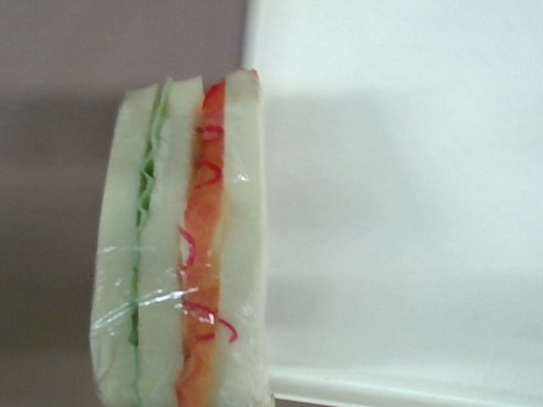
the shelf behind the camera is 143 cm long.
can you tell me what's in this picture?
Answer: a clear-wrapped white-bread sandwich with green and orange-red fillings sits beside a plain white surface with a brownish-grey area behind it.
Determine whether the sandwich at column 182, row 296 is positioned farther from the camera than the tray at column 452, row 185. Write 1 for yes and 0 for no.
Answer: 0
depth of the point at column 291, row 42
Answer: 219 mm.
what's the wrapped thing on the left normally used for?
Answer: eating as a snack or light meal
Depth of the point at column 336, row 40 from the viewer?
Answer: 218 mm.
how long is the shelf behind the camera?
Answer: 143 cm
